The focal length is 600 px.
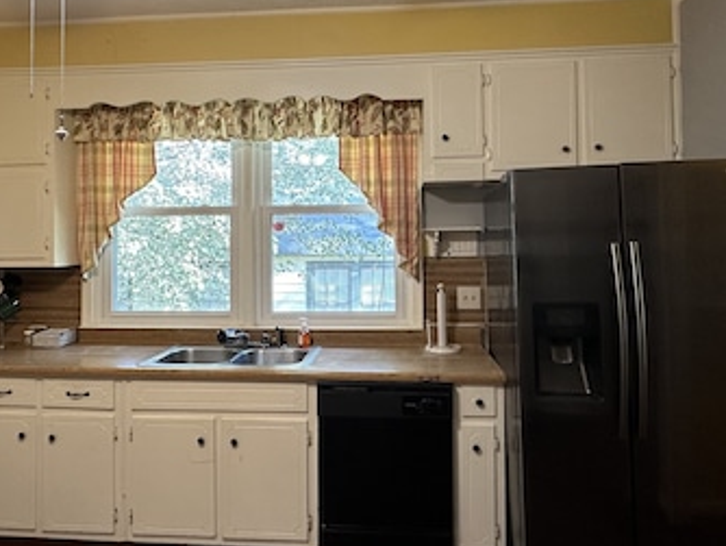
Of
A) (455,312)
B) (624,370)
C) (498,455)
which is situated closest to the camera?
(624,370)

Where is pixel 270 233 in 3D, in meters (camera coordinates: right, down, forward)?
(-0.52, -0.23, 3.27)

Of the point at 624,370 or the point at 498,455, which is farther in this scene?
the point at 498,455

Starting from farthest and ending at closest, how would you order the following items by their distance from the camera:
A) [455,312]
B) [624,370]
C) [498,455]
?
[455,312], [498,455], [624,370]

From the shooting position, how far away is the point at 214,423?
270 cm

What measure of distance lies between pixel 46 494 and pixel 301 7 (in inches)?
102

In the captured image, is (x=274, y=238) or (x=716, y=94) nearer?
(x=716, y=94)

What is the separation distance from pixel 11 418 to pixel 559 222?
101 inches

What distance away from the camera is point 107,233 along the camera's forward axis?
3200 millimetres

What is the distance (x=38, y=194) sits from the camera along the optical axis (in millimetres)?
3012

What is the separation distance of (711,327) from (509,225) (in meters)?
0.79

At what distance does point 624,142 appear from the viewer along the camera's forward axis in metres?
2.82

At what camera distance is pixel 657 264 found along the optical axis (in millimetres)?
2193

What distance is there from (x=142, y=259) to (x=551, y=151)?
2252mm

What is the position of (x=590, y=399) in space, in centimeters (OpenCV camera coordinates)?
(83, 45, 225)

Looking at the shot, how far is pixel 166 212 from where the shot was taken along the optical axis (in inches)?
129

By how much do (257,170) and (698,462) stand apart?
7.86ft

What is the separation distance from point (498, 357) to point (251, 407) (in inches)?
44.7

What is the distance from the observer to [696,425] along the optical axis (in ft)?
7.28

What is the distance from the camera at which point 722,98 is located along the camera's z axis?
2.47m

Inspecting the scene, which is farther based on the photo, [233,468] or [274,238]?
[274,238]

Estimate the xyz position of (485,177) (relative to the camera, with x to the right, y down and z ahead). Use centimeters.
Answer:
(59, -47, 285)

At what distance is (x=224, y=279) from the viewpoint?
3292 millimetres
